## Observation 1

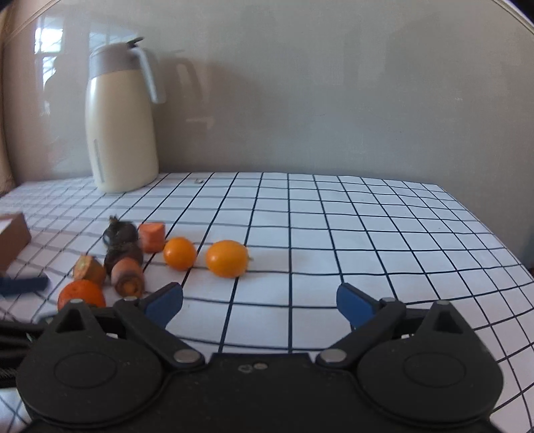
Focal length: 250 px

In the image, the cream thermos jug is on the left.
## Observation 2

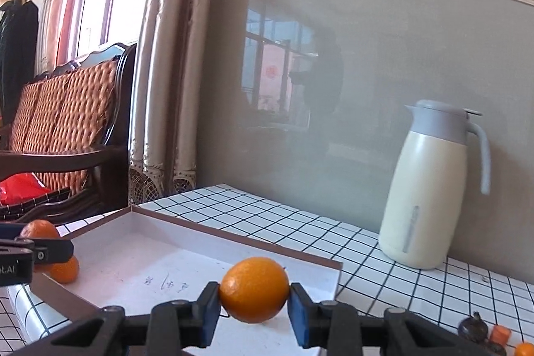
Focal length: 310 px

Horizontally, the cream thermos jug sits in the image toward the right.
